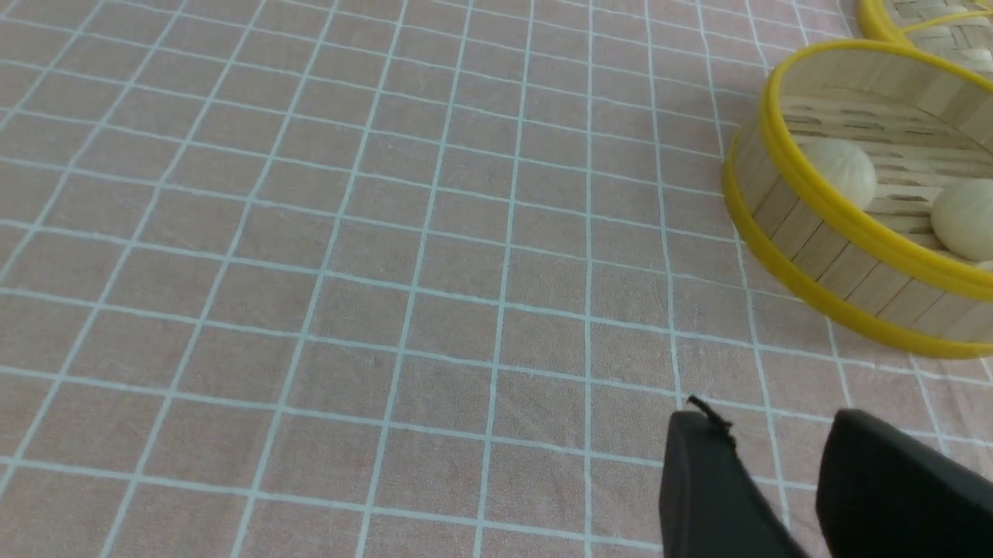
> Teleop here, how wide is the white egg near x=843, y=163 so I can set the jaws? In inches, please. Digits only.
1.8
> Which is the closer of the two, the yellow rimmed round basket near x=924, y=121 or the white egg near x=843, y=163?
white egg
